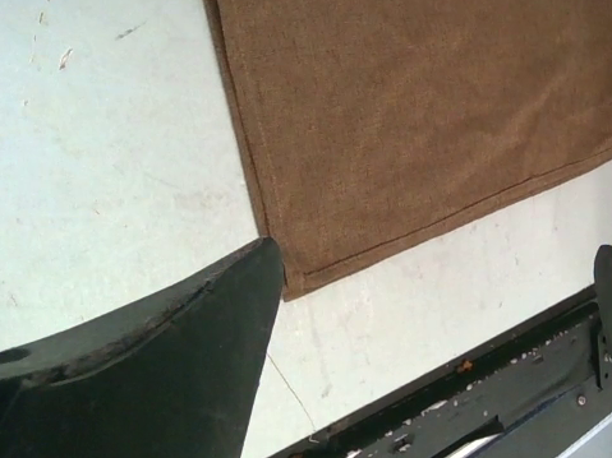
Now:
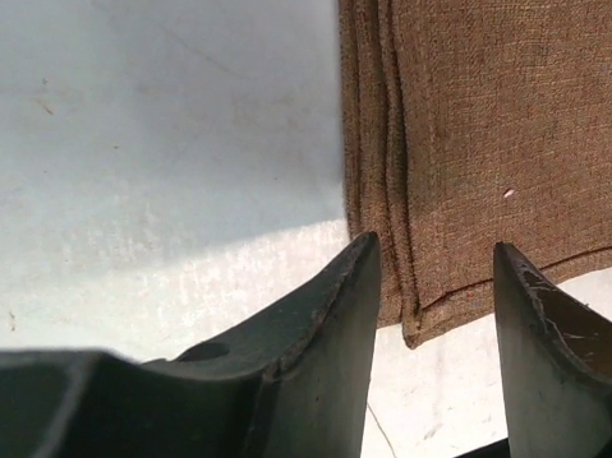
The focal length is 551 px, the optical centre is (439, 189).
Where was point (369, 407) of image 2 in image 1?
[276, 374]
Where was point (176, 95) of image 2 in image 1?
[149, 198]
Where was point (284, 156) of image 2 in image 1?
[201, 220]
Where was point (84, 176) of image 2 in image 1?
[113, 241]
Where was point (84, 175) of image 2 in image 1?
[113, 240]
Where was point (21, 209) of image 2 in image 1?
[86, 260]
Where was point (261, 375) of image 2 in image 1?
on the gripper
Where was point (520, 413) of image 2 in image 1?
on the gripper
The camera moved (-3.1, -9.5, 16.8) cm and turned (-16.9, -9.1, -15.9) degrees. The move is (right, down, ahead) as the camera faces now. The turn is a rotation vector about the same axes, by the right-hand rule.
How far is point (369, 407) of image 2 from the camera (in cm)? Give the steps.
Match in image 1: (276, 374)
Lens distortion: small
Without the rotation = (276, 374) rotated by (16.9, 9.1, 15.9) degrees = (353, 168)
Disparity in y = 168 - 407 = -239 px
Pixels from centre = 168 - 189 = -21 px
Depth = (focal length · move down - pixels from centre · move ahead) / disparity = (551 · (-9.5) - (-21) · 16.8) / (-239) = (-5234.5 - (-352.8)) / (-239) = -4881.7 / (-239) = 20.4 cm
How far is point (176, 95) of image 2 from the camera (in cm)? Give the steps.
Match in image 1: (149, 198)
Lens distortion: small
Without the rotation = (149, 198) rotated by (16.9, 9.1, 15.9) degrees = (270, -31)
Disparity in y = -31 - 95 = -126 px
Pixels from centre = -31 - 189 = -220 px
Depth = (focal length · move down - pixels from centre · move ahead) / disparity = (551 · (-9.5) - (-220) · 16.8) / (-126) = (-5234.5 - (-3696)) / (-126) = -1538.5 / (-126) = 12.2 cm
